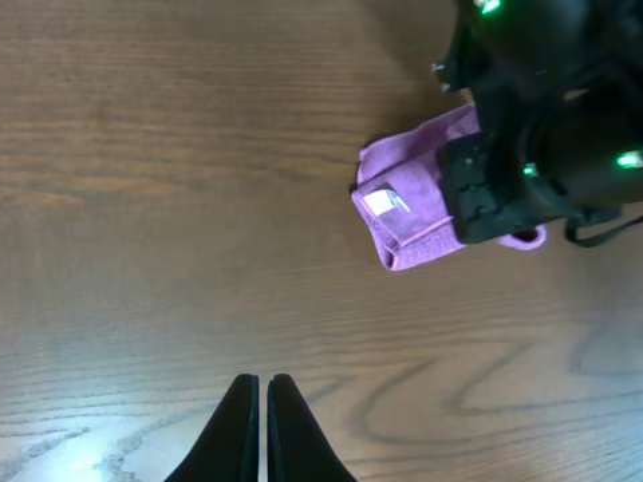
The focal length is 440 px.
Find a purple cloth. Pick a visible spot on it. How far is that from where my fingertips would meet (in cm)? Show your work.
Where the fingertips would meet: at (257, 395), depth ≈ 9.5 cm
Purple cloth: at (398, 201), depth ≈ 38.7 cm
Ahead = object depth - fingertip depth = 38.7 - 9.5 = 29.2 cm
Right of the fingertips ≈ 12.3 cm
Down from the fingertips ≈ -6.9 cm
Straight-line distance = √(ahead² + right² + down²) = √(29.2² + 12.3² + (-6.9)²) = 32.4 cm
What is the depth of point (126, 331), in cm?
35.4
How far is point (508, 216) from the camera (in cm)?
26.3
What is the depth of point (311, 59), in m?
0.406
